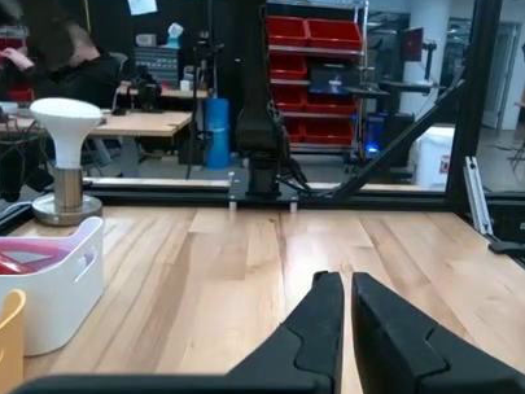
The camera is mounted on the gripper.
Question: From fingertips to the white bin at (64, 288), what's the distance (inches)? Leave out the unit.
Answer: 13.4

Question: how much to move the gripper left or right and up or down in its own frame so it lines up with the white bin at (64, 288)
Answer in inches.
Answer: 8.9 to the left / 4.9 down

